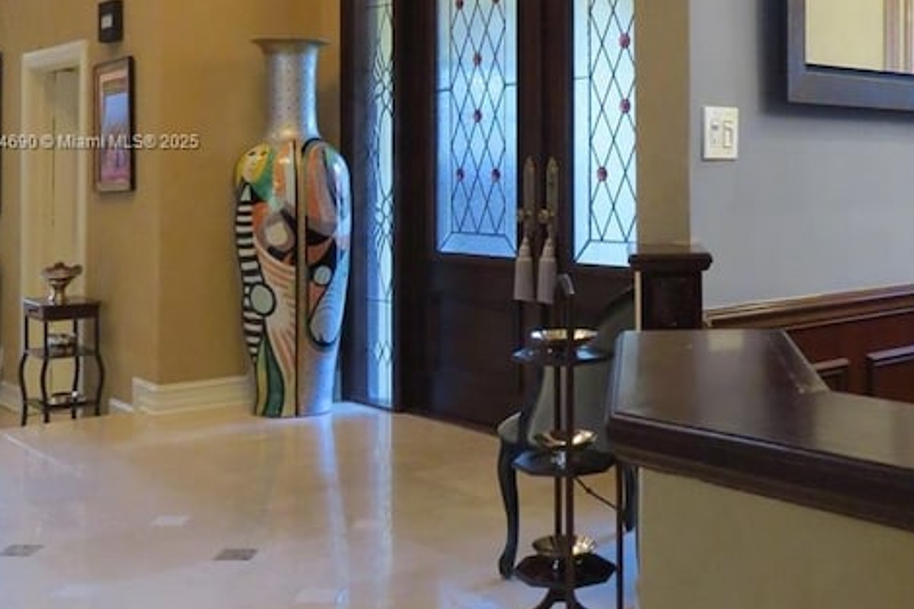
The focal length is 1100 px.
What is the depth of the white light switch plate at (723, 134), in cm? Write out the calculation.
Edge pixels: (720, 106), (720, 162)
True span ≈ 12.4 cm
Span in the image = 162 − 106 = 56 px
Depth = focal length × true span / span in the image = 1100 × 12.4 / 56 = 243.6 cm
